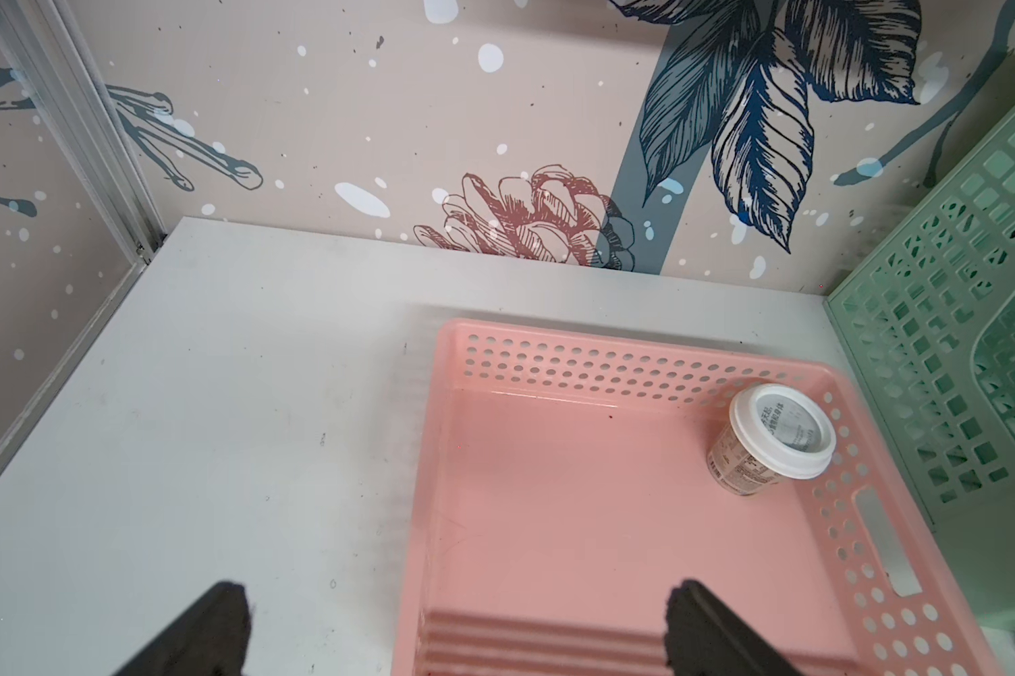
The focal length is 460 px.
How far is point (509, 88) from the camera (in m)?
0.44
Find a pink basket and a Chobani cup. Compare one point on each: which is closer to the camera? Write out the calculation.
Pink basket: pixel (571, 508), depth ≈ 37.4 cm
Chobani cup: pixel (774, 443), depth ≈ 33.4 cm
Compare the depths: 33.4 < 37.4
Answer: Chobani cup
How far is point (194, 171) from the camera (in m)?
0.52
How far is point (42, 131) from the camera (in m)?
0.43
